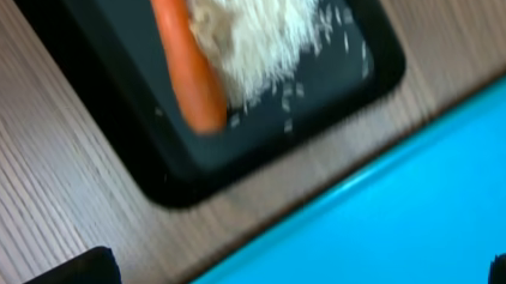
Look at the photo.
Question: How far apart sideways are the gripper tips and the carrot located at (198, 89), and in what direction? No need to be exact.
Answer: 7 centimeters left to line up with the carrot.

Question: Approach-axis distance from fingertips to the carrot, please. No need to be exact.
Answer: 16 centimeters forward.

